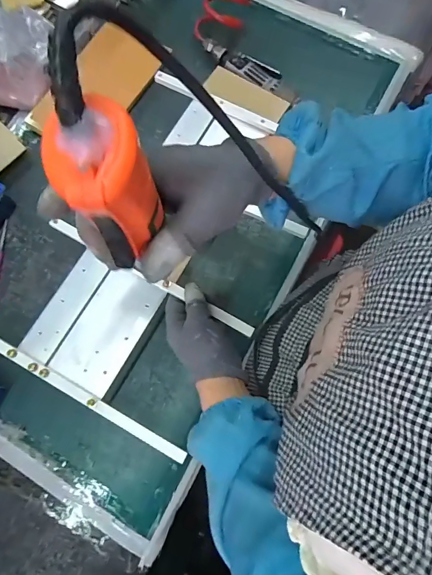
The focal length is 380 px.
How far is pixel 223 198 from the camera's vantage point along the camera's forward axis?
0.24 meters

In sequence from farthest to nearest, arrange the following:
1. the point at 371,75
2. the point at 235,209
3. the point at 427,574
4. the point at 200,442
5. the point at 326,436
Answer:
the point at 371,75 → the point at 200,442 → the point at 235,209 → the point at 326,436 → the point at 427,574

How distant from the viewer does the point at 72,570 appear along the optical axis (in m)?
0.45

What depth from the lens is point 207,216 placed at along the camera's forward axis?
0.791 feet

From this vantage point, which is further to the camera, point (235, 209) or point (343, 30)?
point (343, 30)

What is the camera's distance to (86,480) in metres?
0.47

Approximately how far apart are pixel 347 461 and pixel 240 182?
175mm

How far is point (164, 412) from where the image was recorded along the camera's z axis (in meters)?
0.49

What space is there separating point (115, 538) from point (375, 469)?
0.39 m

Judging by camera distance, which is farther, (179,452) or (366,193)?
(179,452)

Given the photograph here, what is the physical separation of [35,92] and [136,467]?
1.912ft

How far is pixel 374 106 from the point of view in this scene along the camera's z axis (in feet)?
1.99

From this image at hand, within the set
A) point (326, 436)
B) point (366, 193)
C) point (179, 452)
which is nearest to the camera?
point (326, 436)

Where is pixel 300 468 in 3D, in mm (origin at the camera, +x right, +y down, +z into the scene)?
(49, 107, 232)

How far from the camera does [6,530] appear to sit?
1.502ft

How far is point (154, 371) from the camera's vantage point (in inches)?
19.61

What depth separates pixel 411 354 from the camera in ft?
0.65

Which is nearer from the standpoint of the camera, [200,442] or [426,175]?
[426,175]

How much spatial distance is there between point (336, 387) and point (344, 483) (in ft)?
0.16

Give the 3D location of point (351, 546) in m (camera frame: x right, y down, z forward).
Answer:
(0.062, 0.118, 0.183)

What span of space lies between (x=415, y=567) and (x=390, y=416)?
6.0 cm

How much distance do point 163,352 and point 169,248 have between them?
0.965 feet

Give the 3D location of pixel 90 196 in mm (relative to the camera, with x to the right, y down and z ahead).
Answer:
(-52, -38, 151)
